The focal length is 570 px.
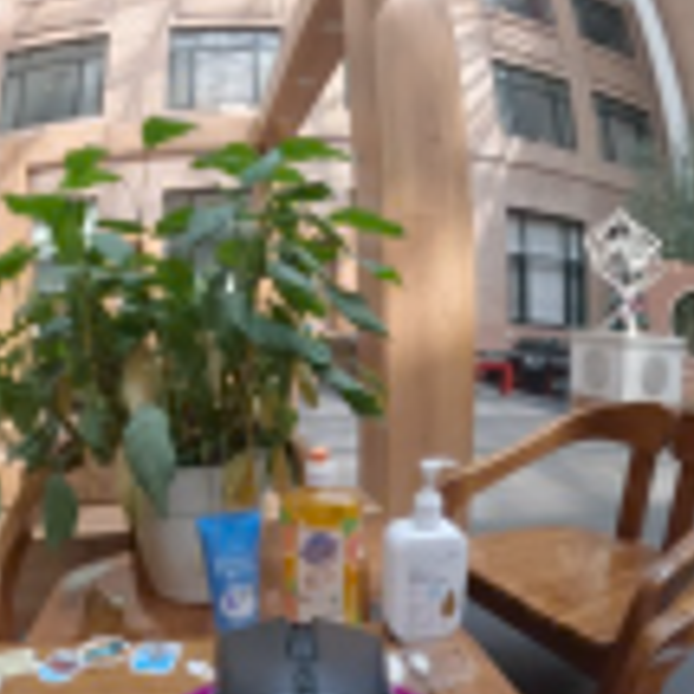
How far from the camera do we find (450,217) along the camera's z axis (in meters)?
1.718

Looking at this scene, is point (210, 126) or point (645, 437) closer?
point (645, 437)

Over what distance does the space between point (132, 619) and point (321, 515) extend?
0.596 m

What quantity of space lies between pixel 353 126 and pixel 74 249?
1.213 m

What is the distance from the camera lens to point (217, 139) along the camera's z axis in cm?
463.9

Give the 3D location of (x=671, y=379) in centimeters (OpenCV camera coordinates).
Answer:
(347.0, 14.3, 537.6)

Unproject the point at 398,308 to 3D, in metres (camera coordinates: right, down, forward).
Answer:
(0.154, -0.121, 1.687)

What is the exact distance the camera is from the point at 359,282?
187.0 centimetres

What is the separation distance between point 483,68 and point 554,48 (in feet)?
4.854

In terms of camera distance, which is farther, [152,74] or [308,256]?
[152,74]

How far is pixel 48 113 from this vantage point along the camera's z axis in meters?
6.259

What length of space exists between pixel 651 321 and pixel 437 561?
25.092 feet

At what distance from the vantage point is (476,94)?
735.5 centimetres

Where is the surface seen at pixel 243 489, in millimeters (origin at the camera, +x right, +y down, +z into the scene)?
(-172, 233, 911)

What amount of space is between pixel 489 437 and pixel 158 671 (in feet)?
13.740

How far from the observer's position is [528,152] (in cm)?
756.5

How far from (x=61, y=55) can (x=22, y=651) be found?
8000 millimetres

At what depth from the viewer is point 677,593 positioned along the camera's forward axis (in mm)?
755

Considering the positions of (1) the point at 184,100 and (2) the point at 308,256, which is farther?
(1) the point at 184,100

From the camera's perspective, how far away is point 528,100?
297.55 inches

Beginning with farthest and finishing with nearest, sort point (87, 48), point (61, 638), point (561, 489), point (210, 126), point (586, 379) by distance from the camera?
point (87, 48) → point (586, 379) → point (210, 126) → point (561, 489) → point (61, 638)

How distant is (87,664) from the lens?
19.14 inches

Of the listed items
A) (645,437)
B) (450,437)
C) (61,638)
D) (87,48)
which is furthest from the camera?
(87,48)
